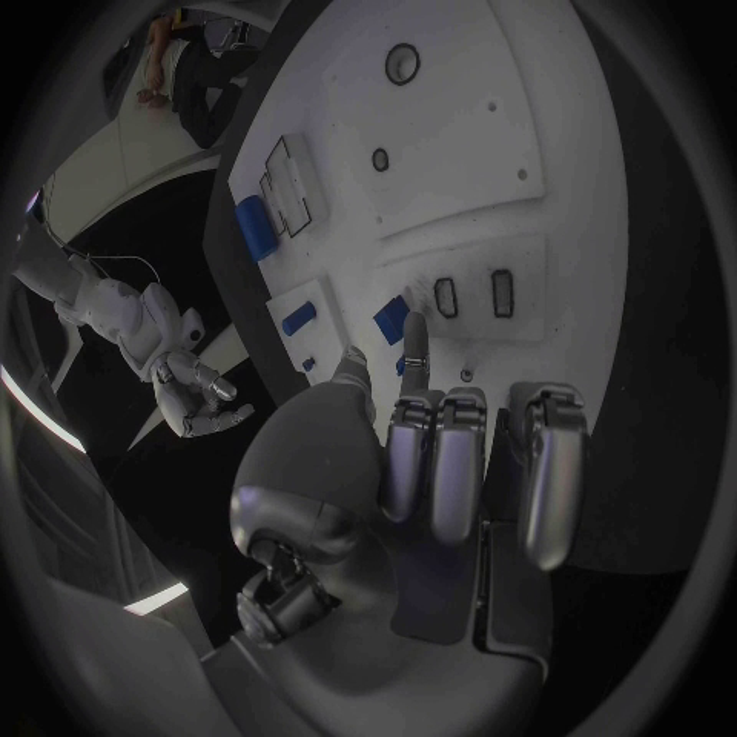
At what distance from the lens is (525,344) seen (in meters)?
0.119

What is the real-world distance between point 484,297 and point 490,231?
0.033m

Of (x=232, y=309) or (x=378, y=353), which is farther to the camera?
(x=232, y=309)

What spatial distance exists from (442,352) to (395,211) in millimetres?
96

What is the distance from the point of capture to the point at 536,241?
8.1cm

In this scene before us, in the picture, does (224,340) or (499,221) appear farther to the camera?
(224,340)

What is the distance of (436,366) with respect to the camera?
18.0 cm

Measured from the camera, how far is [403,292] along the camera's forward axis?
153 mm

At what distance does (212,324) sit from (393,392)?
5.480 feet

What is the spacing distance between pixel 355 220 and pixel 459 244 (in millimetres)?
86

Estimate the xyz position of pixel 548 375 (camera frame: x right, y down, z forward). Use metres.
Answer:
(0.122, 0.003, 0.115)

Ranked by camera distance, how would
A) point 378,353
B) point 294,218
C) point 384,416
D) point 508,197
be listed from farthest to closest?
point 384,416, point 378,353, point 294,218, point 508,197

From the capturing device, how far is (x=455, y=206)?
0.099m

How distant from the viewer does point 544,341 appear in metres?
0.109

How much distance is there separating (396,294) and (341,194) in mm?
81

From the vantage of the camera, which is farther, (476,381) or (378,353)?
(378,353)

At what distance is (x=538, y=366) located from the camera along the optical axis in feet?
0.391

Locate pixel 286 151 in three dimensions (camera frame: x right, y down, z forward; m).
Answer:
(-0.069, -0.142, 0.127)

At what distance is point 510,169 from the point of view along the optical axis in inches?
2.83

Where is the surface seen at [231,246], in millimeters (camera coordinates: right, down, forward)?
(-284, -200, 341)

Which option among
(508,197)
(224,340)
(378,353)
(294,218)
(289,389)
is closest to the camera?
(508,197)

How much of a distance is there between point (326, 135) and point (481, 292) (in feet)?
0.497

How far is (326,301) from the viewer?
8.34 inches
